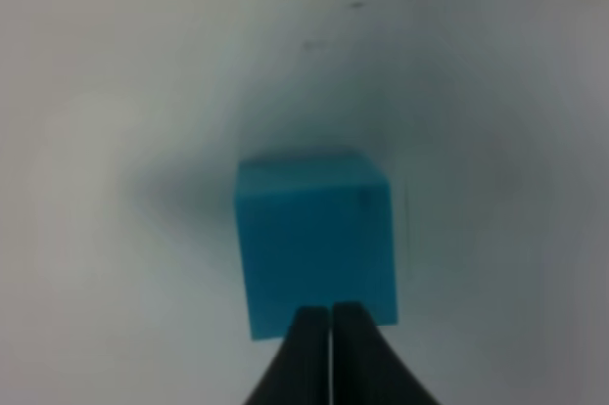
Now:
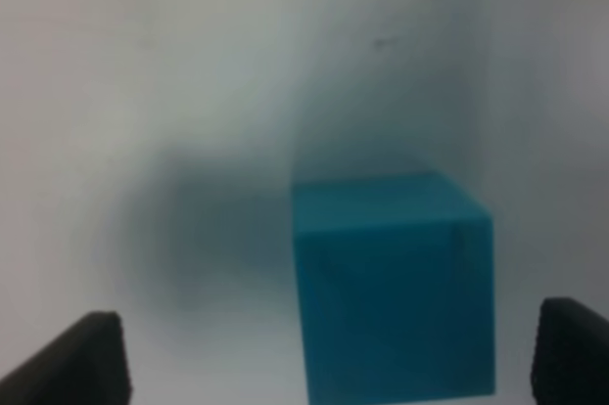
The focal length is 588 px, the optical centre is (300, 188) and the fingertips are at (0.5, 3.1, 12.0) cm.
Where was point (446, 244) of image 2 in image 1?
[354, 204]
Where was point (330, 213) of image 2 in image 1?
[266, 181]
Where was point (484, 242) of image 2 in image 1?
[385, 199]
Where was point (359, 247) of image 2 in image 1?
[287, 206]
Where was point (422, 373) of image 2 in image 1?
[340, 303]
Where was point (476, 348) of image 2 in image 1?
[382, 281]
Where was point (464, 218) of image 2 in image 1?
[367, 184]
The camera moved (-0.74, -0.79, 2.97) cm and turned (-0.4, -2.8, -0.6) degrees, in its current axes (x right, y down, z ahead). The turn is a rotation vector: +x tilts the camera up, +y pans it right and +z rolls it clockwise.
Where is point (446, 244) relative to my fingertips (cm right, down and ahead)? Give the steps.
Match in image 1: (354, 204)
Lens distortion: small
Without the rotation = (354, 204) rotated by (0.4, 2.8, 0.6) degrees = (383, 201)
Disparity in x = 383 - 446 = -63 px
Pixels from centre = 383 - 300 = 83 px
Depth = (focal length * move right - pixels from centre * move ahead) / disparity = (588 * (-0.74) - 83 * 2.97) / (-63) = (-435.12 - 246.51) / (-63) = -681.63 / (-63) = 10.8 cm
Right of the camera = (x - centre x) * depth / focal length = (446 - 300) * 10.8 / 588 = 2.7 cm
Down from the camera = (y - centre y) * depth / focal length = (244 - 188) * 10.8 / 588 = 1.0 cm
Offset = (right, down, depth) - fingertips = (2.7, 1.0, 10.8) - (0.5, 3.1, 12.0) = (2.2, -2.1, -1.2) cm
Between the fingers? no
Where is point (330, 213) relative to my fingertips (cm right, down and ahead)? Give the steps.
Match in image 1: (266, 181)
Lens distortion: small
Without the rotation = (266, 181) rotated by (0.4, 2.8, 0.6) degrees = (295, 177)
Disparity in y = 177 - 213 = -36 px
Pixels from centre = 177 - 188 = -11 px
Depth = (focal length * move down - pixels from centre * move ahead) / disparity = (588 * (-0.79) - (-11) * 2.97) / (-36) = (-464.52 - (-32.67)) / (-36) = -431.85 / (-36) = 12.0 cm
Right of the camera = (x - centre x) * depth / focal length = (330 - 300) * 12.0 / 588 = 0.6 cm
Down from the camera = (y - centre y) * depth / focal length = (213 - 188) * 12.0 / 588 = 0.5 cm
Offset = (right, down, depth) - fingertips = (0.6, 0.5, 12.0) - (0.5, 3.1, 12.0) = (0.1, -2.6, 0.0) cm
Between the fingers? no
